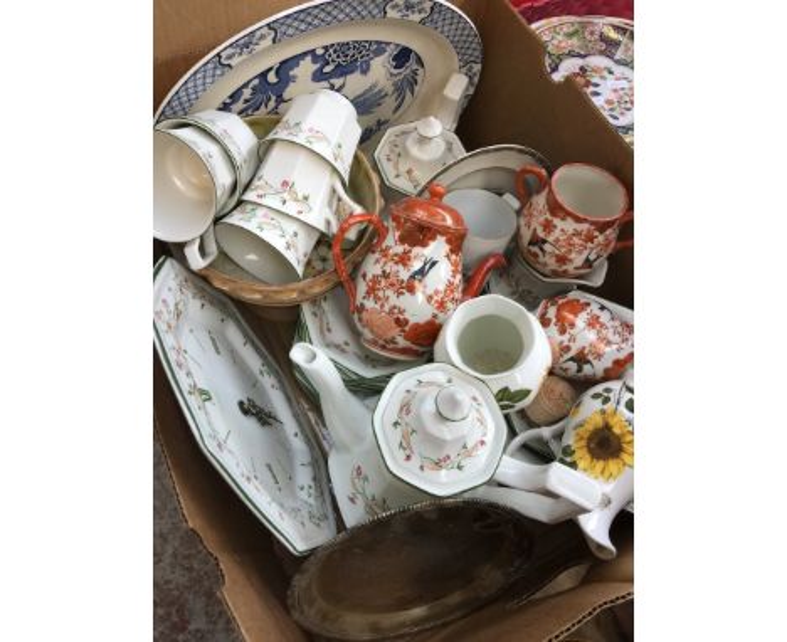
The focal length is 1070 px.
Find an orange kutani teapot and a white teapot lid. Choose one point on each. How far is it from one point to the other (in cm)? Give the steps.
Orange kutani teapot: pixel (409, 274), depth ≈ 85.4 cm
White teapot lid: pixel (439, 429), depth ≈ 74.9 cm
Gap in the image plane ≈ 11.4 cm
Depth gap = 85.4 − 74.9 = 10.5 cm
Total distance = √(gap in the image plane² + depth gap²) = √(11.4² + 10.5²) = 15.5 cm
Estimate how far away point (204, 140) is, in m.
0.858
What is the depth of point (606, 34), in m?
1.113
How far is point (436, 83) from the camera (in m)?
1.029
